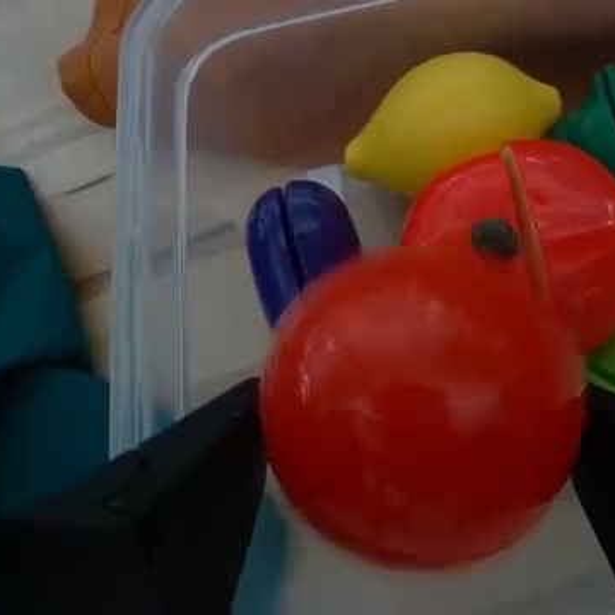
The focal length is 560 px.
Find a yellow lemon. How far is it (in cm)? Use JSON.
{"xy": [462, 105], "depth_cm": 14.8}
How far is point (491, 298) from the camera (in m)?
0.081
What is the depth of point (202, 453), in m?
0.074
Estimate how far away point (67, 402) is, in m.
0.170
